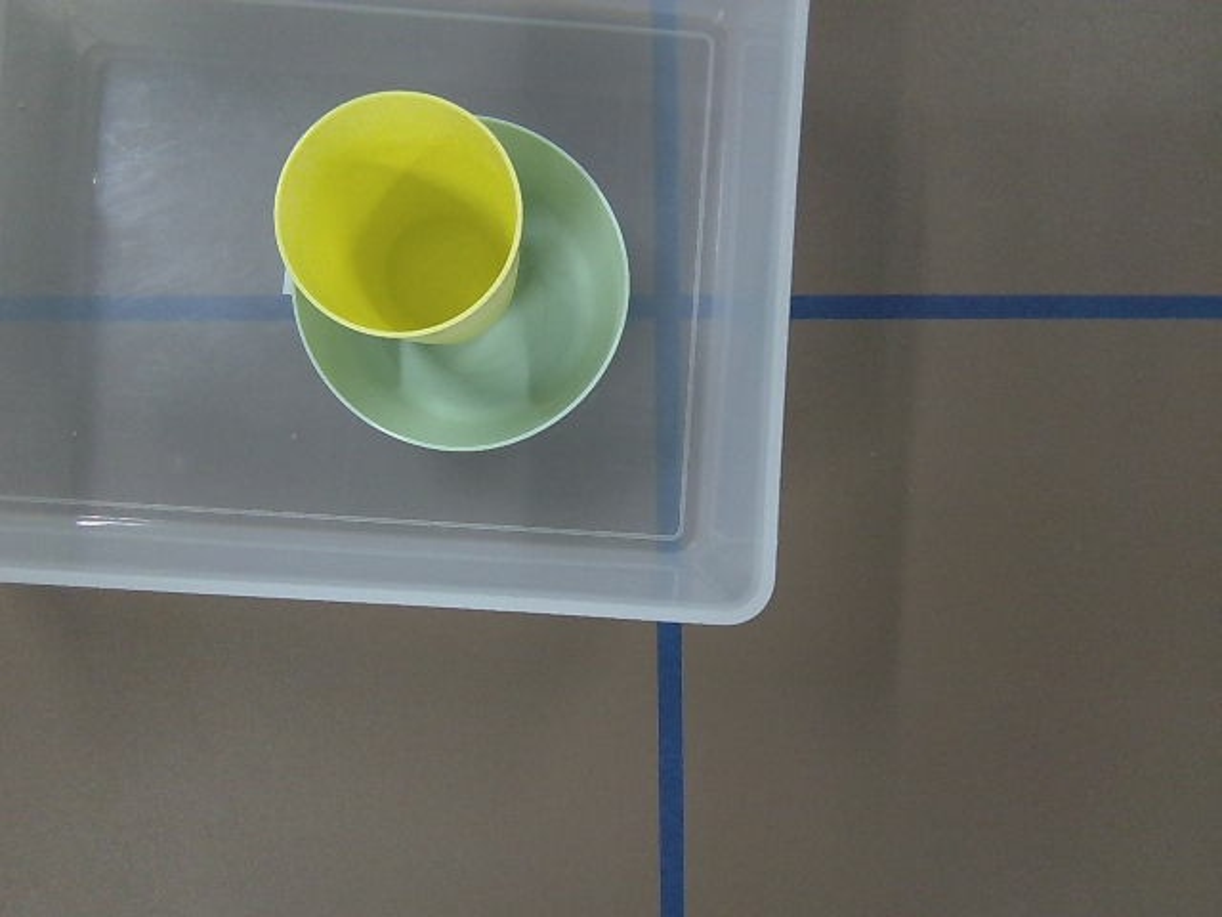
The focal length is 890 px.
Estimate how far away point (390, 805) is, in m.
0.362
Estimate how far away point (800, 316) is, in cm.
36.9
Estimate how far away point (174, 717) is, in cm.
36.0
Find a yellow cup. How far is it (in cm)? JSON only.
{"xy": [396, 195], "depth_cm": 33.1}
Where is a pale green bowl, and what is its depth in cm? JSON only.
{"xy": [485, 392], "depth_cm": 36.0}
